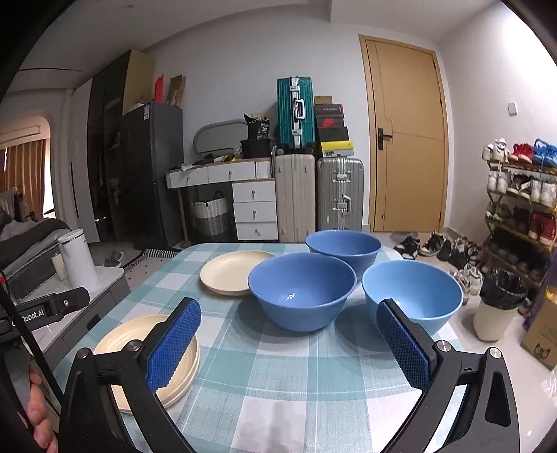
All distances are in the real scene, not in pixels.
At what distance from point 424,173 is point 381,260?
1887 mm

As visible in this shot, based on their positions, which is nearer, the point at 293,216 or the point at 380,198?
the point at 293,216

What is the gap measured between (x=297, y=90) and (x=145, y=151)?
4.638ft

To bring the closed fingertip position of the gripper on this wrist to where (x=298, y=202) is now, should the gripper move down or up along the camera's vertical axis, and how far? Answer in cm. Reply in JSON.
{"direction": "up", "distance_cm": 32.6}

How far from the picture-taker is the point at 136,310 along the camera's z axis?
1.163 feet

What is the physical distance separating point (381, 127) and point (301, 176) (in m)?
1.044

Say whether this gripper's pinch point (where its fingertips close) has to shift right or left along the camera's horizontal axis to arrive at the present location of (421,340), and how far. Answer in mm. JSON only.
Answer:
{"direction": "right", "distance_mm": 51}

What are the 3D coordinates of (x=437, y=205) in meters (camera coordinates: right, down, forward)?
(1.641, -0.398, 1.914)

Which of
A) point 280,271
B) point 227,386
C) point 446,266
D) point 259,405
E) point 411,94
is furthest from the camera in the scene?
point 411,94

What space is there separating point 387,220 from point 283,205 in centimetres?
115.4

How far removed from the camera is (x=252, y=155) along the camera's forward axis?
1.554 m

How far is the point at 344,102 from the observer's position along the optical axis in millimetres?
1679

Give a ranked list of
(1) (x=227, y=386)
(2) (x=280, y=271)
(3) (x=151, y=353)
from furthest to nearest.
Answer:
(2) (x=280, y=271), (1) (x=227, y=386), (3) (x=151, y=353)

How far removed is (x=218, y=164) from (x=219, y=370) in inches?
62.65

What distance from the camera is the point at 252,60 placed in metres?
1.581

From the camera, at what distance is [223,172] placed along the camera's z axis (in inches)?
61.62

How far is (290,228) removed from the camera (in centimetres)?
167.2

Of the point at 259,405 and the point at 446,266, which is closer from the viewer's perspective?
the point at 259,405

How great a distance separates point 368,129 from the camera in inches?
68.80

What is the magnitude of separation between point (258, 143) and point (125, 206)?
5.167 ft

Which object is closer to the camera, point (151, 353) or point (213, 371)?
point (151, 353)

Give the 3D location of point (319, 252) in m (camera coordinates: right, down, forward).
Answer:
(0.059, 0.022, 0.404)

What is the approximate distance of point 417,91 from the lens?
150.2 centimetres

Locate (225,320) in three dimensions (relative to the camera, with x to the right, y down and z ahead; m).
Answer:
(-0.113, 0.141, 0.354)

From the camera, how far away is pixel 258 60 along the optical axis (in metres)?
1.578

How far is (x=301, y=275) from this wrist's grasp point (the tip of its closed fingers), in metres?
0.272

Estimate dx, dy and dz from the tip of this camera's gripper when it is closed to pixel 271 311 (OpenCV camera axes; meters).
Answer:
(-0.024, 0.058, 0.150)
